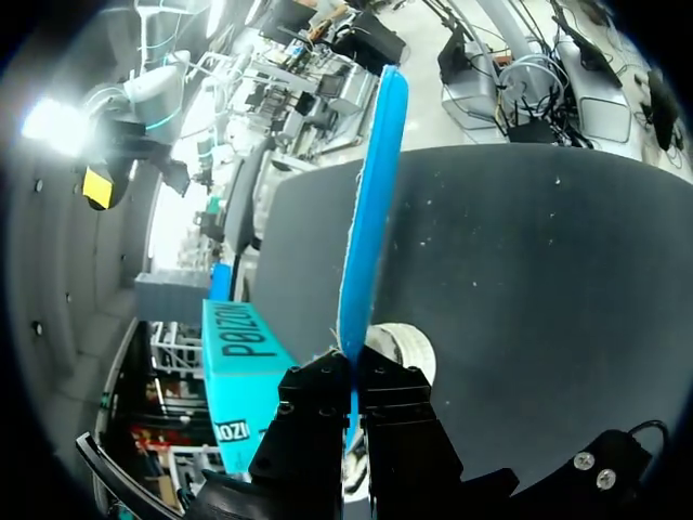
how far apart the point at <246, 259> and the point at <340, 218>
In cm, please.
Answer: 110.3 cm.
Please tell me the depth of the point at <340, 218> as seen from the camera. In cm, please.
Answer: 32.9 cm.
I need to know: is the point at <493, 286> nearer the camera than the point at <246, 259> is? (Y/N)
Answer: Y.
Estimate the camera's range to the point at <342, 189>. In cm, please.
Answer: 33.8 cm.
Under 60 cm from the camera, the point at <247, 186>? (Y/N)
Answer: N.
